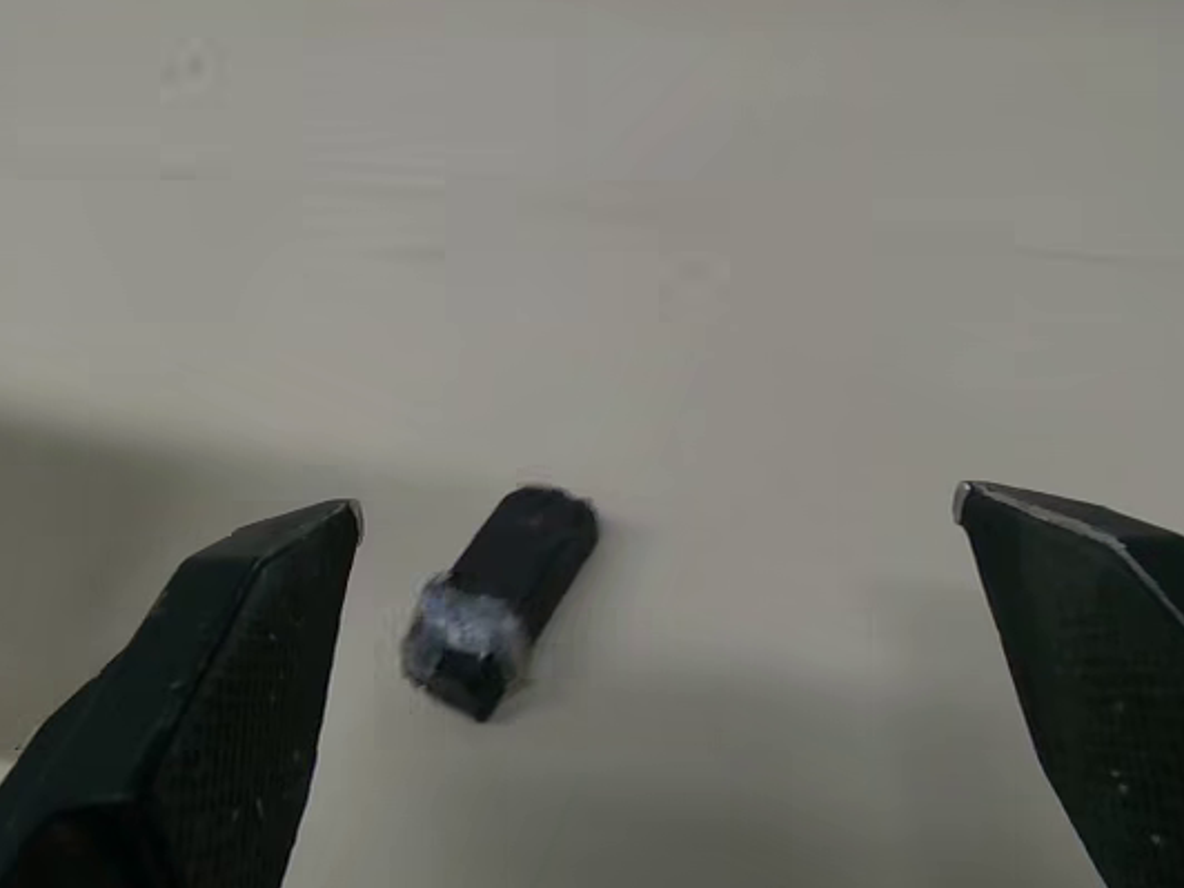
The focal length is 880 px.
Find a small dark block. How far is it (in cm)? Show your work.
Pixel: (501, 597)
Edges: (436, 700), (553, 487)
Span in pixels = √((553 - 436)² + (700 - 487)²) = 243 px
Actual span ≈ 4.2 cm
Depth = focal length · actual span / span in pixels = 880 · 4.2 / 243 = 15.2 cm
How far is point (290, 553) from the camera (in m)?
0.081
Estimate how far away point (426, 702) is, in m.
0.146
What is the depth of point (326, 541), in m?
0.091
